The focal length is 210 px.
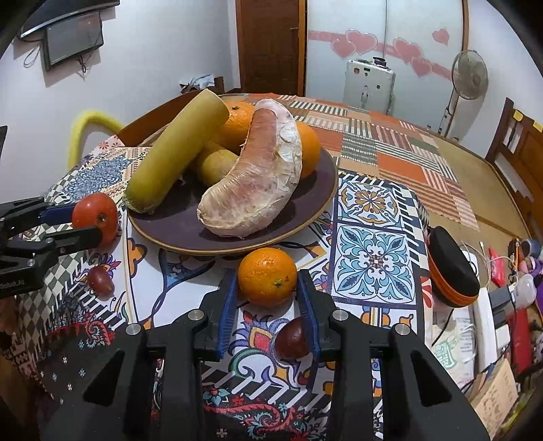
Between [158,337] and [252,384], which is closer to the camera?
[158,337]

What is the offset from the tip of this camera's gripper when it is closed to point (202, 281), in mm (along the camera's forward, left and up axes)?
(5, 43, -1)

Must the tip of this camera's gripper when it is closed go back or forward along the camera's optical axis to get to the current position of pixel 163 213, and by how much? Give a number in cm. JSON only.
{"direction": "forward", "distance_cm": 3.0}

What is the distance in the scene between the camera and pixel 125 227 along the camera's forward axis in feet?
0.561

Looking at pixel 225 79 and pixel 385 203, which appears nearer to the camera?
pixel 385 203

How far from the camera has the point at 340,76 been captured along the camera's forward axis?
145.7 cm

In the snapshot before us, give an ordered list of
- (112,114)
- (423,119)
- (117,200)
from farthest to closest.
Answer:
(423,119)
(112,114)
(117,200)

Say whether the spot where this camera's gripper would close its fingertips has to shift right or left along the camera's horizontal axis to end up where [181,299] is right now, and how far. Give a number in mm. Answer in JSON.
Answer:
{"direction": "left", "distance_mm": 56}

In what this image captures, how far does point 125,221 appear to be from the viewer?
0.177 metres

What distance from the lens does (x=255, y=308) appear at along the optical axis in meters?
0.122

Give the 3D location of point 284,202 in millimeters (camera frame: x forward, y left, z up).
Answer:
(130, -12, 15)

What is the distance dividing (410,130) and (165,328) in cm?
122.3

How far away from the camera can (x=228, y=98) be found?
1078 mm

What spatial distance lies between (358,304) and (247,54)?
289.9cm

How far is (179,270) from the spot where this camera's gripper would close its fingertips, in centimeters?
6.3

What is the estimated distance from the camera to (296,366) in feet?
0.317

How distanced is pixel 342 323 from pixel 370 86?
168.2 centimetres

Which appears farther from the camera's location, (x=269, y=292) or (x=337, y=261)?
(x=337, y=261)

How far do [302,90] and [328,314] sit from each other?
6.876 feet

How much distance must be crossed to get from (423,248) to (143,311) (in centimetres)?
22.2

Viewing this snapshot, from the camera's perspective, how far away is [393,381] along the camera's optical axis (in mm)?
46

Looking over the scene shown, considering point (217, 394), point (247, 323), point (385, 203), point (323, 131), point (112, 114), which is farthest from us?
point (112, 114)

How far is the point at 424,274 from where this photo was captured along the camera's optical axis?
126 mm

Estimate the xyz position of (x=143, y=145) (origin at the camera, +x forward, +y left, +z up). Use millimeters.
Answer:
(709, 498, 325)

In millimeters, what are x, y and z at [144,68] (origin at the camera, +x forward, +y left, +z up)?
(1054, 911, 1188)

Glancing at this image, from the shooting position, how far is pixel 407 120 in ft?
4.791

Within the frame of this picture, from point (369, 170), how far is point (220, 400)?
0.620m
